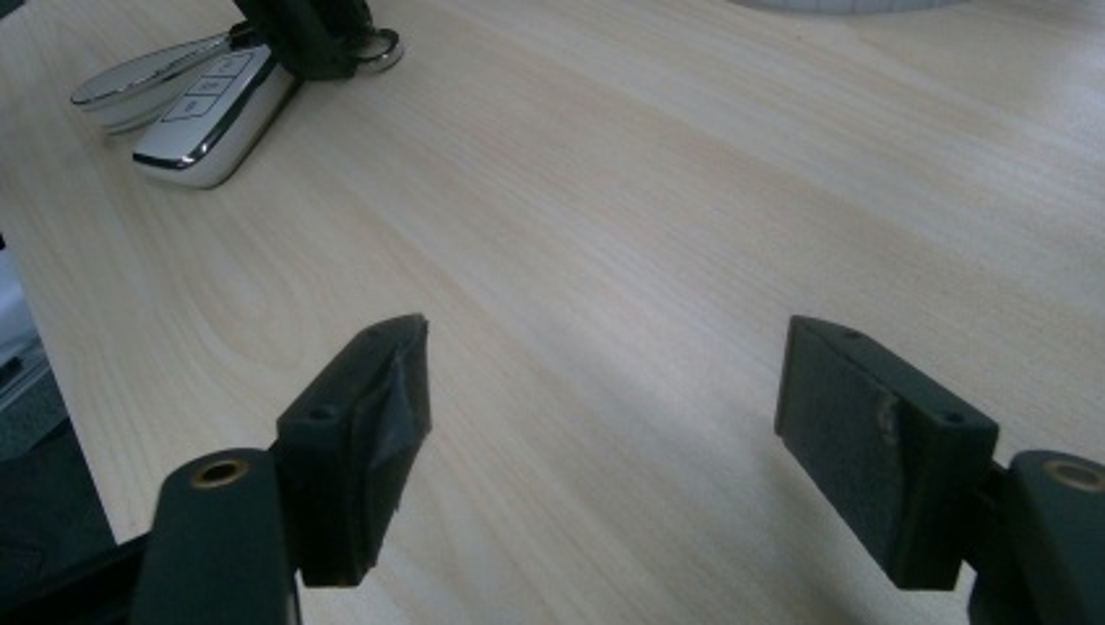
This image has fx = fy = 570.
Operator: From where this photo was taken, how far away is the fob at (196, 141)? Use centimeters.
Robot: 20.4 cm
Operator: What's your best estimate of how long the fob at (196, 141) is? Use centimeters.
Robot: 6.1 cm
